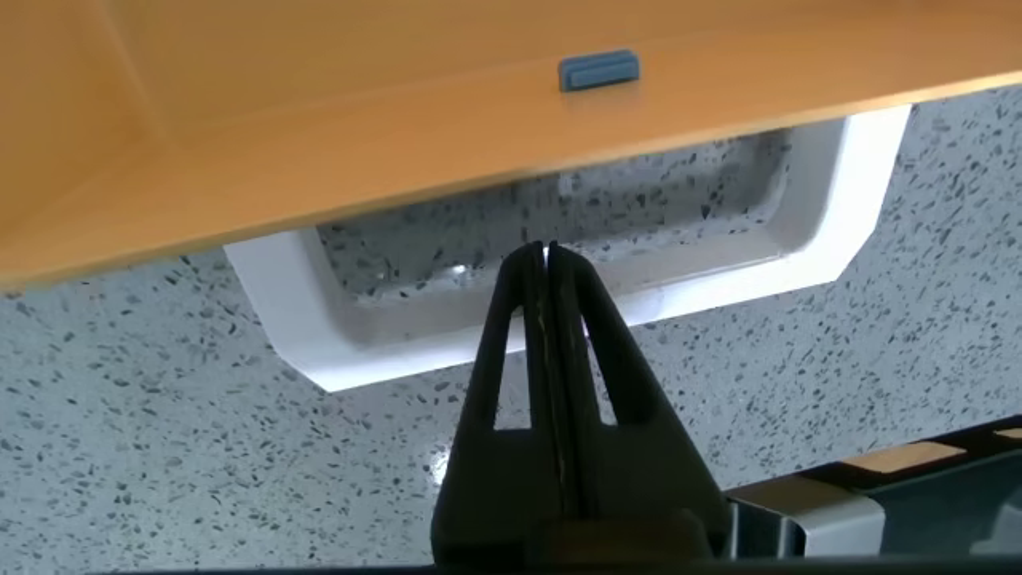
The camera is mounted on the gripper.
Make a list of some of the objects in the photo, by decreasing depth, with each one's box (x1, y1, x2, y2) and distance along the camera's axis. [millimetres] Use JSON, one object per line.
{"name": "white plastic tray", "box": [225, 105, 910, 391], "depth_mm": 119}
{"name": "small blue block", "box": [559, 50, 640, 91], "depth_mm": 101}

